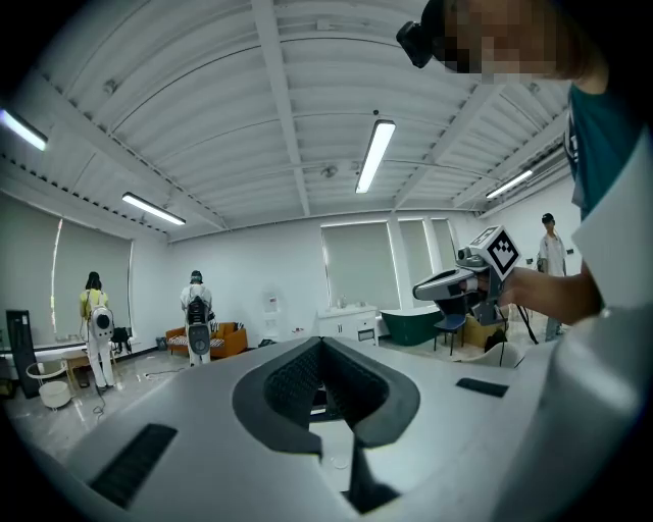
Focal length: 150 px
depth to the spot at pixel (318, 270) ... 347.0 cm
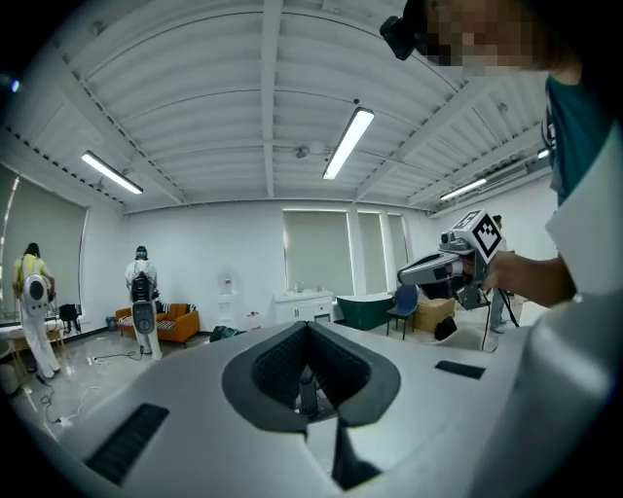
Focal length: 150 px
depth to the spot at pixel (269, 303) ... 300.3 cm
